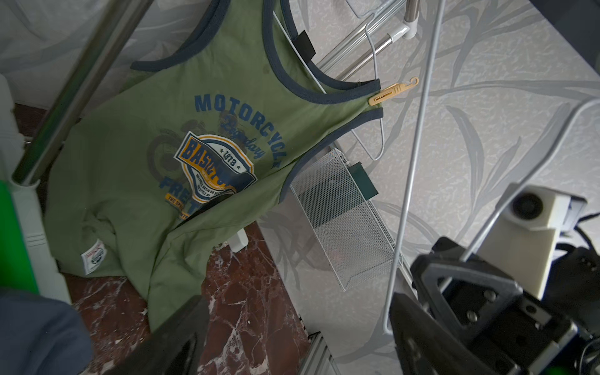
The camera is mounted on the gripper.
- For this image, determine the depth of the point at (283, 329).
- 606 millimetres
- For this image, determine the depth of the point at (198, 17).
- 426 millimetres
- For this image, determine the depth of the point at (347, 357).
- 697 millimetres
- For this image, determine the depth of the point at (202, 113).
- 380 millimetres
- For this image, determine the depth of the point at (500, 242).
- 189 millimetres
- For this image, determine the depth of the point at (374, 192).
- 622 millimetres
